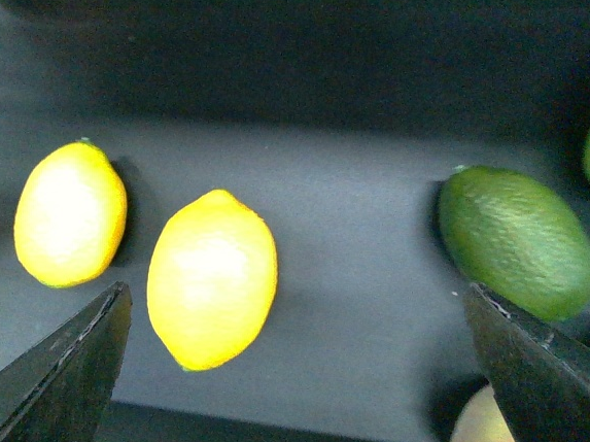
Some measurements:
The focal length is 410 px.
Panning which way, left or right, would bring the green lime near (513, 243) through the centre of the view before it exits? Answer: right
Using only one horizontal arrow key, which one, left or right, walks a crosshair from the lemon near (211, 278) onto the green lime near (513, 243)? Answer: right
